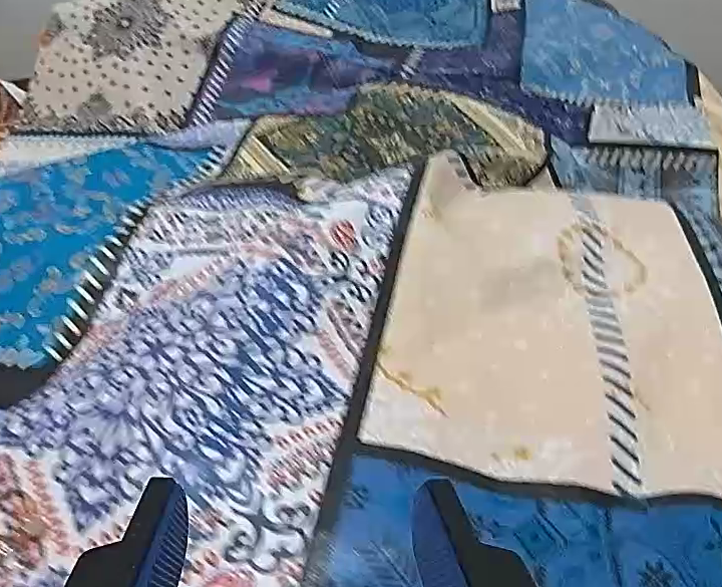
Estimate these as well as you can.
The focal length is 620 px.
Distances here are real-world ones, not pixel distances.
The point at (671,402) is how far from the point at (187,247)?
257 mm

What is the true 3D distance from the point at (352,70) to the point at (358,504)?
559 mm

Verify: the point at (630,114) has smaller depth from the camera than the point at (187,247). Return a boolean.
false

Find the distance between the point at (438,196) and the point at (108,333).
182 mm

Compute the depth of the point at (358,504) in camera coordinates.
183 mm

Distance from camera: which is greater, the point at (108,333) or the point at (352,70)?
the point at (352,70)

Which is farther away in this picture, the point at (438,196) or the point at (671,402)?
the point at (438,196)

